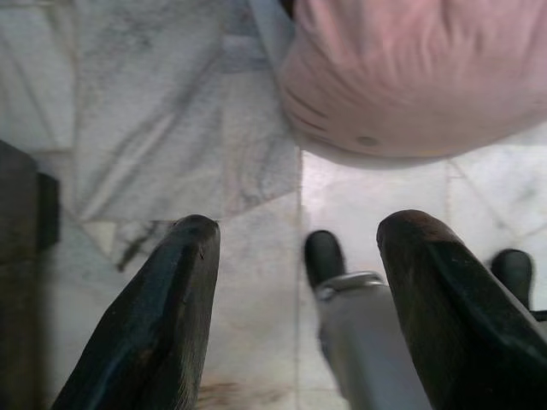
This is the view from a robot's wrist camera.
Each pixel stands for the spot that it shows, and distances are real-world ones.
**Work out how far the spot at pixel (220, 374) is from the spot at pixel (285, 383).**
117 mm

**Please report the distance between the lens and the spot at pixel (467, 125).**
409 mm

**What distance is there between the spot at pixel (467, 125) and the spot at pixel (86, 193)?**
638 mm

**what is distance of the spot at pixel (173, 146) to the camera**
651 mm

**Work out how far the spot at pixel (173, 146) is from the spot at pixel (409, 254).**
623 mm

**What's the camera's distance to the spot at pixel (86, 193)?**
661 mm

